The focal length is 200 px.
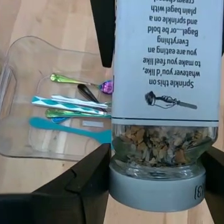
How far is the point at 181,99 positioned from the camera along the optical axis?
7.2 cm

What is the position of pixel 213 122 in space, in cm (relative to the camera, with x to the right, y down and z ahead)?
(3.9, 0.4, 7.3)

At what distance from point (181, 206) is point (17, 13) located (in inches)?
18.44

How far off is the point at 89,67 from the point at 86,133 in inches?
5.17

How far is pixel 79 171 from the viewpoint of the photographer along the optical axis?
0.242 ft

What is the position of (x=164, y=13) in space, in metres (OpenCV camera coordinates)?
(0.020, -0.037, 0.073)

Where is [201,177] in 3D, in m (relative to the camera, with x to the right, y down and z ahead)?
(0.036, 0.026, 0.077)

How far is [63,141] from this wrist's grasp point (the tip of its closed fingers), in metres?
0.286

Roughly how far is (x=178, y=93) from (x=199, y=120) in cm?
1.3

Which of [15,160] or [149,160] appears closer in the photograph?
[149,160]

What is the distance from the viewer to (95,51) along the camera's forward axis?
415mm

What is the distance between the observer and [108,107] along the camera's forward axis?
14.70 inches

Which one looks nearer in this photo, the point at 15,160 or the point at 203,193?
the point at 203,193

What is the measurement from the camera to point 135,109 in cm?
7.3

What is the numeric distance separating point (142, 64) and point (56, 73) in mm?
350

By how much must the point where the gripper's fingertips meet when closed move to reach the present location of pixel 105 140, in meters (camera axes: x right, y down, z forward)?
(-0.033, 0.032, 0.263)

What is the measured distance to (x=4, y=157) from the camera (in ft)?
1.180

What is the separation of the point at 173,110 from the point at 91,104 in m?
0.305

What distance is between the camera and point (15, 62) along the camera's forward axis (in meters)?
0.399

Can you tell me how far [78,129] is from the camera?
37.4 cm

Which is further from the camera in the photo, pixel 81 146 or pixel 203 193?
pixel 81 146

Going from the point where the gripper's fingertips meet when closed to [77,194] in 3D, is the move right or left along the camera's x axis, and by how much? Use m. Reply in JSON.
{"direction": "left", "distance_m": 0.031}

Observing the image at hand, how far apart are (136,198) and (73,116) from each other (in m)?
0.313

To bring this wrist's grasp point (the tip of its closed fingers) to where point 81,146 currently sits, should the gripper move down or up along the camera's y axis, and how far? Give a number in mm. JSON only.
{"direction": "down", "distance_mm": 42}

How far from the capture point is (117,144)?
8.0 cm
